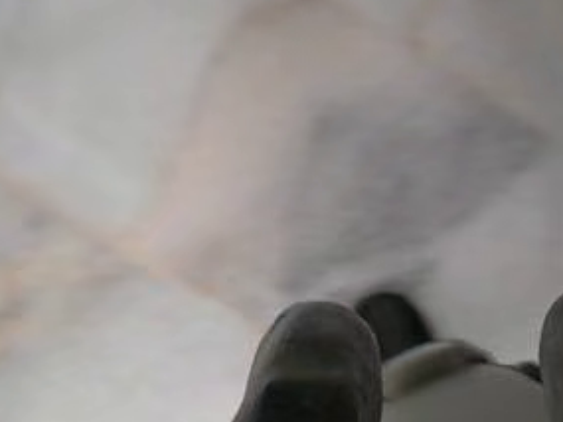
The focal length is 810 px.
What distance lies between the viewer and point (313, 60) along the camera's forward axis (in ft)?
2.086

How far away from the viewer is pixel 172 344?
0.641 m

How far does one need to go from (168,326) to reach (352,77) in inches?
9.50

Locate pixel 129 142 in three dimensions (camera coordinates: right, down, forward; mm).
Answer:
(-115, -50, 651)

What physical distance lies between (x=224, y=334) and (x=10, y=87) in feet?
0.820

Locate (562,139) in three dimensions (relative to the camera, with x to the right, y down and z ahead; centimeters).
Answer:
(22.0, -5.7, 61.2)

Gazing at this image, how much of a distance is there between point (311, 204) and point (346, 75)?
10.3cm

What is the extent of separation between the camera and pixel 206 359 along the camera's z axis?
0.637 m

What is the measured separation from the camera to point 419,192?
62.3cm

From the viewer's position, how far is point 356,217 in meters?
0.627

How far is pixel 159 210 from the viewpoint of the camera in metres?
0.646

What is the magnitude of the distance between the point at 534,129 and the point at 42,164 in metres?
0.383

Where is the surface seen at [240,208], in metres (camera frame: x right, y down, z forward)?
(-0.031, -0.001, 0.638)

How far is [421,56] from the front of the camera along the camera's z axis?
0.626 meters

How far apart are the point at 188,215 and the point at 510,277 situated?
0.842 feet

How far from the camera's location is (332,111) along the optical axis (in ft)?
2.076

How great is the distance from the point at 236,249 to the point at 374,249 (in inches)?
4.24

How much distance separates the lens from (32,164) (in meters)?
0.660
